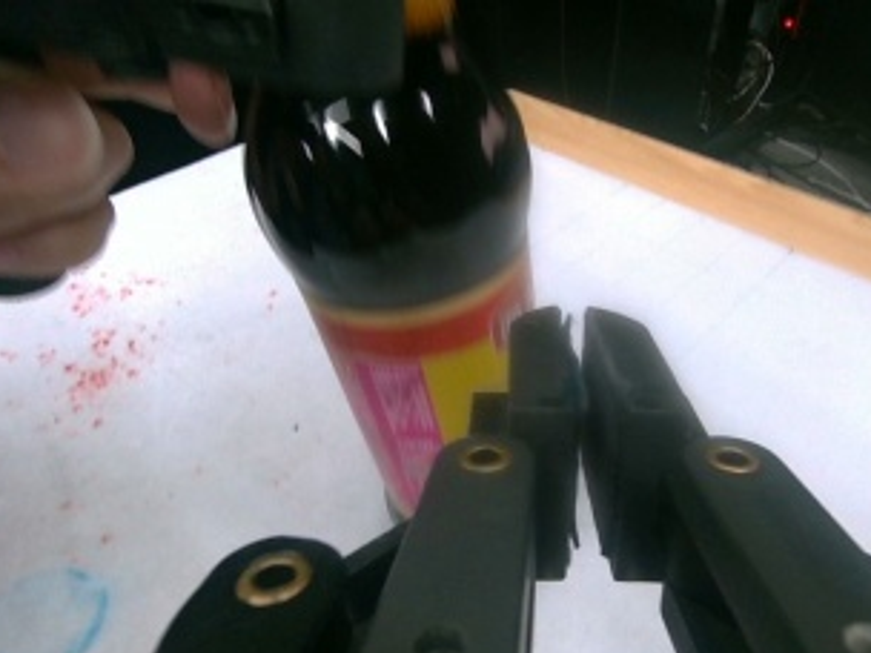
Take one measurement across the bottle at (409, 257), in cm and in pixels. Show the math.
Actual size ≈ 5.4 cm
Edges: (307, 304), (526, 204)
Apparent size = √((526 − 307)² + (304 − 204)²) = 241 px
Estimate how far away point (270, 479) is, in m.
0.266
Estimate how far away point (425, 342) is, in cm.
14.2
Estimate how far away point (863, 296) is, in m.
0.340
